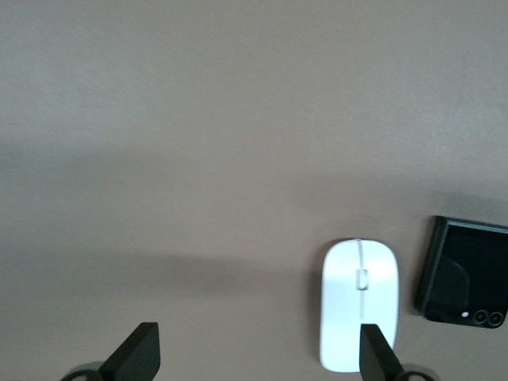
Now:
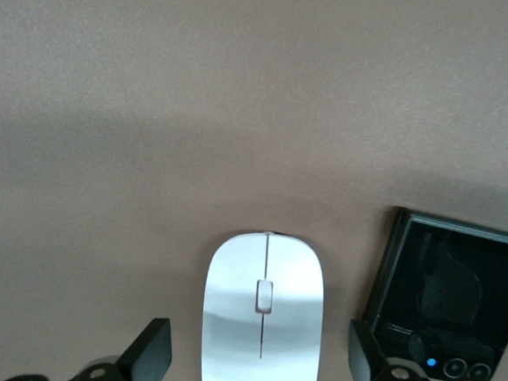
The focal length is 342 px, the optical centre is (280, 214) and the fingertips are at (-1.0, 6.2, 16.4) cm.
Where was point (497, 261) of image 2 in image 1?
[501, 246]
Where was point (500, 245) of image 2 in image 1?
[501, 236]
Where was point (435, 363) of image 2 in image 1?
[467, 315]
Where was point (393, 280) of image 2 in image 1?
[438, 264]
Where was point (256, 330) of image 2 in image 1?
[357, 302]
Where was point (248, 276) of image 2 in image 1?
[351, 267]
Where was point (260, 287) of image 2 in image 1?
[359, 273]
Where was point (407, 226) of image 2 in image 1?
[446, 228]
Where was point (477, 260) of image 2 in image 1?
[489, 245]
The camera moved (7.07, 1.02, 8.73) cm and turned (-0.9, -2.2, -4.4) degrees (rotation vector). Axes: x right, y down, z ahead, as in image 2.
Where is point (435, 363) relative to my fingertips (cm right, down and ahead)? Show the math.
Same point in image 1: (467, 315)
Lens distortion: small
Corrected for the turn = (467, 315) rotated by (0.9, 2.2, 4.4) degrees = (475, 326)
Disparity in x = 475 - 435 = 40 px
Pixels from centre = 475 - 280 = 195 px
Depth = (focal length * move right - pixels from centre * move ahead) / disparity = (342 * 7.07 - 195 * 8.73) / 40 = (2417.94 - 1702.35) / 40 = 715.59 / 40 = 17.9 cm
Right of the camera ≈ 8.2 cm
Down from the camera ≈ 8.0 cm
Offset = (right, down, depth) - fingertips = (8.2, 8.0, 17.9) - (-1.0, 6.2, 16.4) = (9.2, 1.8, 1.5) cm
Is that point where the fingertips would close? no
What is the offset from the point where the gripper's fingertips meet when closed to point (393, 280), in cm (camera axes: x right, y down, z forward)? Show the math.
Same point in image 1: (438, 264)
Lens distortion: small
Corrected for the turn = (438, 264) rotated by (0.9, 2.2, 4.4) degrees = (450, 272)
Disparity in x = 450 - 393 = 57 px
Pixels from centre = 450 - 280 = 170 px
Depth = (focal length * move right - pixels from centre * move ahead) / disparity = (342 * 7.07 - 170 * 8.73) / 57 = (2417.94 - 1484.1) / 57 = 933.84 / 57 = 16.4 cm
Right of the camera = (x - centre x) * depth / focal length = (393 - 280) * 16.4 / 342 = 5.4 cm
Down from the camera = (y - centre y) * depth / focal length = (280 - 214) * 16.4 / 342 = 3.2 cm
Offset = (right, down, depth) - fingertips = (5.4, 3.2, 16.4) - (-1.0, 6.2, 16.4) = (6.4, -3.0, 0.0) cm
Is that point where the fingertips would close? no
